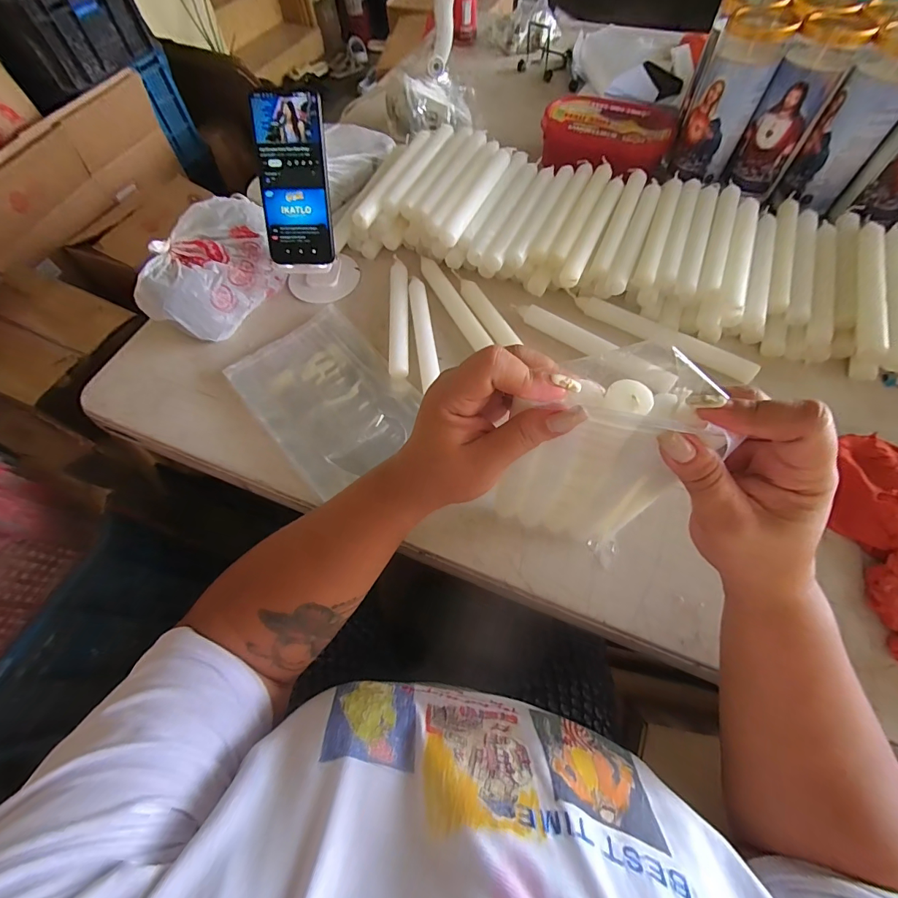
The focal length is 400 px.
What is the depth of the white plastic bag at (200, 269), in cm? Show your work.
Opposite edges: (149, 318), (262, 210)
Physical size parallel to the image plane ≈ 19.1 cm
Apparent size = sqrt((262 - 149)^2 + (318 - 210)^2) = 156 px
Distance from the camera = focal length * physical size / apparent size = 400 * 19.1 / 156 = 49.0 cm
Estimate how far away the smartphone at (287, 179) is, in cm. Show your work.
Opposite edges: (284, 91), (300, 267)
Physical size parallel to the image plane ≈ 19.4 cm
Apparent size = sqrt((300 - 284)^2 + (267 - 91)^2) = 177 px
Distance from the camera = focal length * physical size / apparent size = 400 * 19.4 / 177 = 43.8 cm
